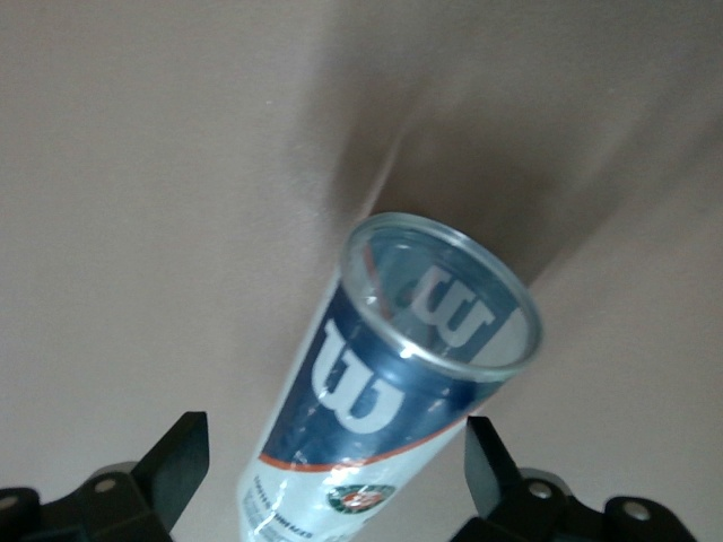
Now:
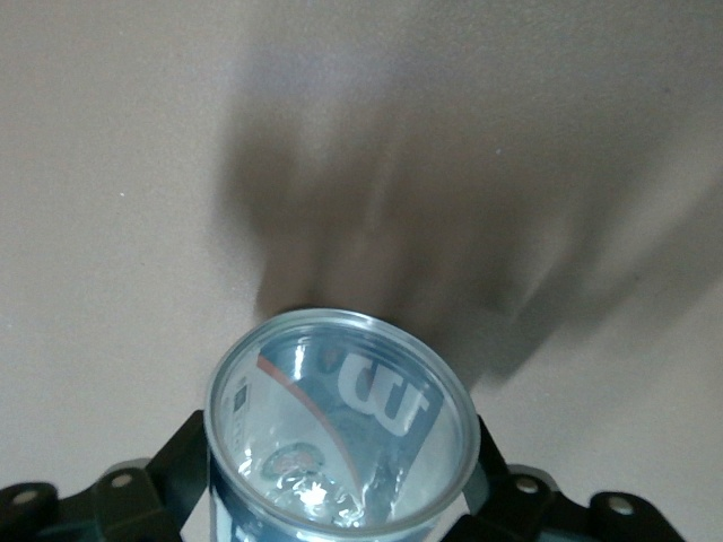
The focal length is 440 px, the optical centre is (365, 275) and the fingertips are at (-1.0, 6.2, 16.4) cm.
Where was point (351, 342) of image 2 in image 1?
[438, 255]
